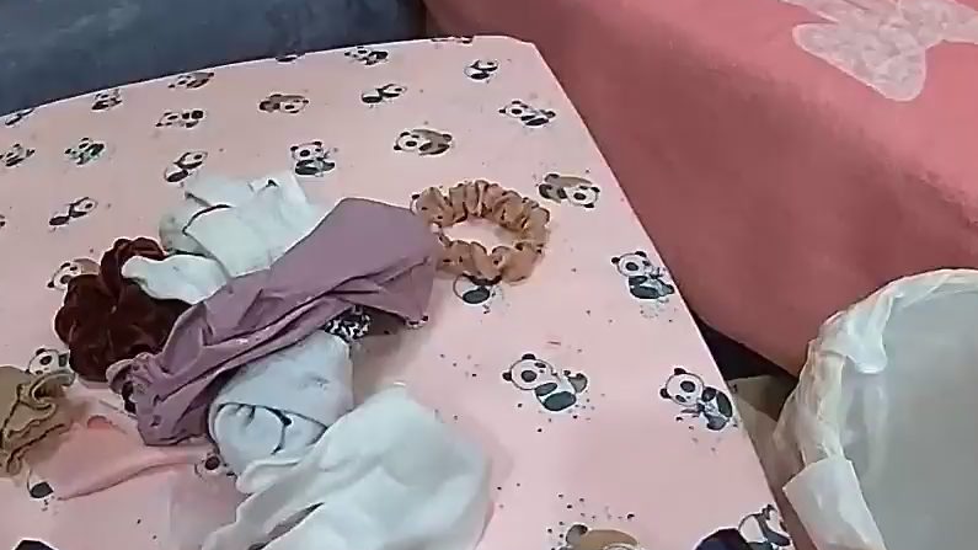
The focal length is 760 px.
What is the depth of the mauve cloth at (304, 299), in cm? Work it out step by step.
Physical span ≈ 15.0 cm
Opposite edges: (124, 393), (432, 233)
Span in the image = √((432 - 124)² + (393 - 233)²) = 347 px
Distance = focal length × physical span / span in the image = 760 × 15.0 / 347 = 32.9 cm
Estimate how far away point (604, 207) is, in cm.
41.1
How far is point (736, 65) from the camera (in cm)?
46.6
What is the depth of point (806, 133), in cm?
43.5
